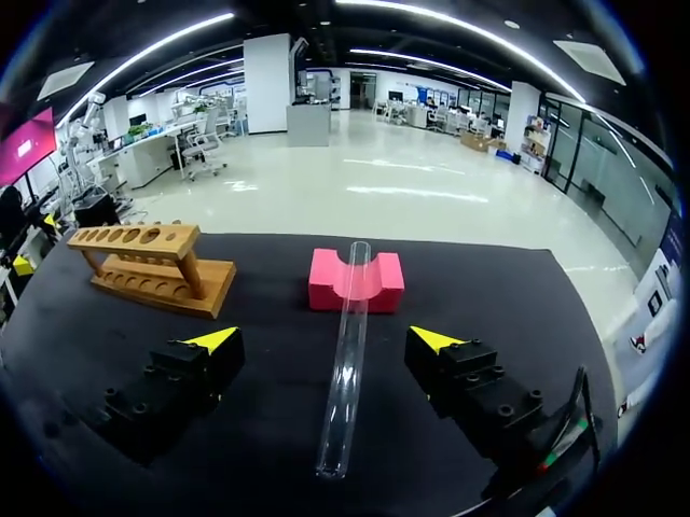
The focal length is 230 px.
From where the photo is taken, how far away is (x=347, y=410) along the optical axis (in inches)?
5.05

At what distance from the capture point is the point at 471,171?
302.3 cm

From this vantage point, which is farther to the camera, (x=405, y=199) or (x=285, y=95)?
(x=285, y=95)

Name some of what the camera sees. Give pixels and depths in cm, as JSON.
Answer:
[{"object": "pink cradle", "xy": [329, 289], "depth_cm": 18.5}, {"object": "test tube", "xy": [347, 357], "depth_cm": 15.4}]

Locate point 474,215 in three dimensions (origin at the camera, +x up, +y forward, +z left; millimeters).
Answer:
(361, 2004, -1484)

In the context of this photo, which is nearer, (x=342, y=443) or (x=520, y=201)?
(x=342, y=443)

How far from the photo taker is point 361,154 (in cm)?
316.8

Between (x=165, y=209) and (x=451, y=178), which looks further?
(x=451, y=178)

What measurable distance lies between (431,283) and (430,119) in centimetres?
641.7

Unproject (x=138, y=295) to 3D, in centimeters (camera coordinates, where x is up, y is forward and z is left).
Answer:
(-5.1, 18.6, 21.9)

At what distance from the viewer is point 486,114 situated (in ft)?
14.424

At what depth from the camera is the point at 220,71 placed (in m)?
4.032

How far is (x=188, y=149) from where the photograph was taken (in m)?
2.452

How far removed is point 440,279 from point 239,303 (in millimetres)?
214

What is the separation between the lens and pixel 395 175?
2636 mm

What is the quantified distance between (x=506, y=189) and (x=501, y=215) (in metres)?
1.191

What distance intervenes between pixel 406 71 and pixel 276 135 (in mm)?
4134

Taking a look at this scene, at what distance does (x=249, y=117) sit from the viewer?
4.033m
